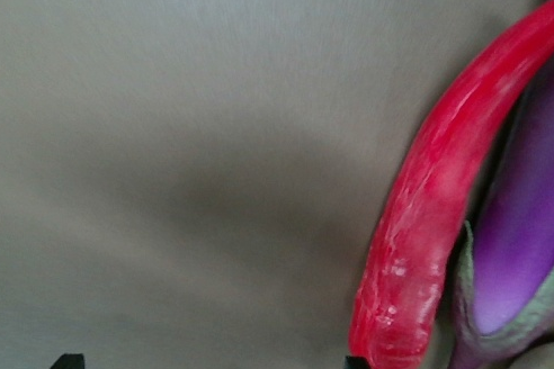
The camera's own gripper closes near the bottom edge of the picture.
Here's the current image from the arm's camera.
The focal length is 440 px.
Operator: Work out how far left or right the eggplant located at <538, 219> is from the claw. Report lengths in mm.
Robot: Right by 118 mm
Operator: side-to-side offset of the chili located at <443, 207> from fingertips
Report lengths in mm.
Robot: Right by 85 mm
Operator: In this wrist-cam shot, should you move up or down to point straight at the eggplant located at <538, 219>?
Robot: Up
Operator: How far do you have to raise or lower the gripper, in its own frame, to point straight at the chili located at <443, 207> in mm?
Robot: Up by 60 mm
